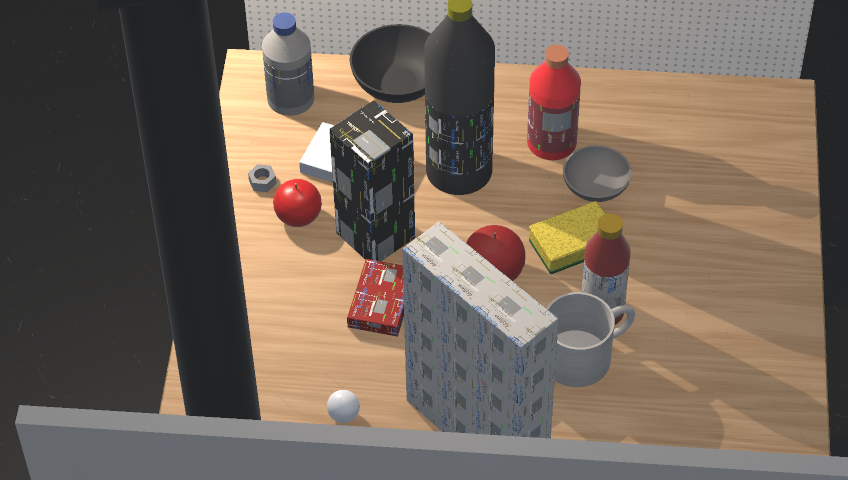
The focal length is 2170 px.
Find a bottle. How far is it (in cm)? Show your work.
Pixel: (459, 102)
Edge pixels: (425, 97), (493, 97)
Span in pixels = 493 - 425 = 68 px
True span ≈ 8.5 cm
Depth = focal length × true span / span in pixels = 2170 × 8.5 / 68 = 271.2 cm
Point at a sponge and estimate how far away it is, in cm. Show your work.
Pixel: (565, 236)
Edge pixels: (562, 214), (580, 262)
Span in pixels = √((580 - 562)² + (262 - 214)²) = 51 px
True span ≈ 6.8 cm
Depth = focal length × true span / span in pixels = 2170 × 6.8 / 51 = 289.3 cm
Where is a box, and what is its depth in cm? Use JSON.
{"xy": [378, 299], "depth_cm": 270.9}
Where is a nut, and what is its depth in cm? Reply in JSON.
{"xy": [262, 173], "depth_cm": 285.8}
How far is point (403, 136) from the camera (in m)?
2.631
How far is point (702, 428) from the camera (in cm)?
261.0
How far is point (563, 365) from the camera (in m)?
2.620
